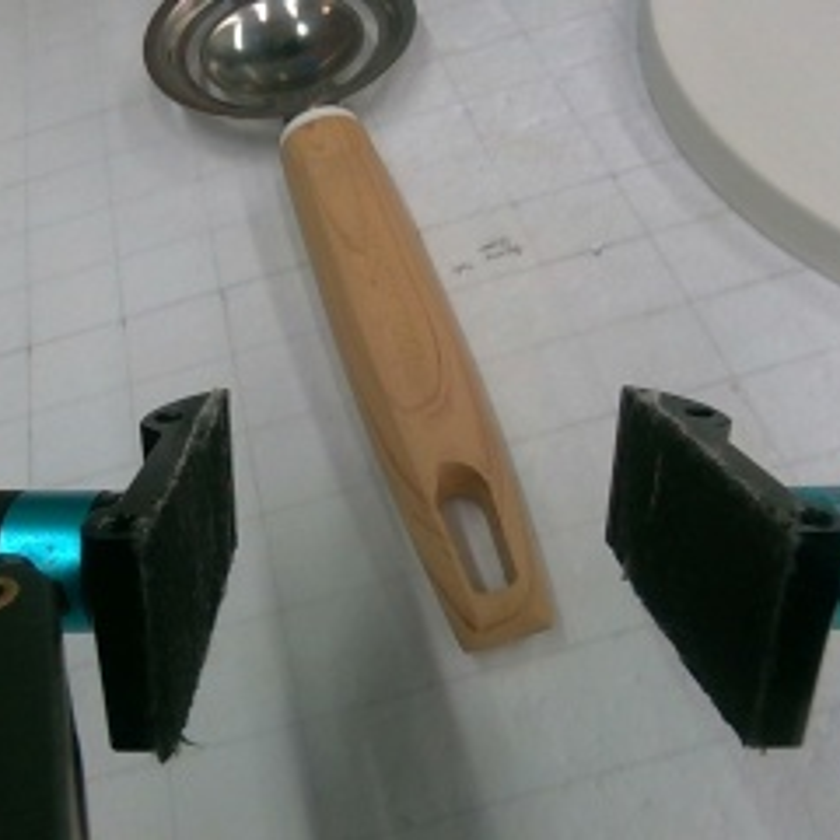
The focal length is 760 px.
- With y measured upward from the image's bottom edge, is the y of the wooden handle less than the y of the ladle?
- yes
- To look directly at the ladle, should a person sharing the camera's viewpoint turn right or left?
- left
- Is it untrue that the wooden handle is not left of the ladle?
- no
- If a torch held at the camera lights two identical objects, which ends up lit more weakly, the ladle or the wooden handle?
- the ladle
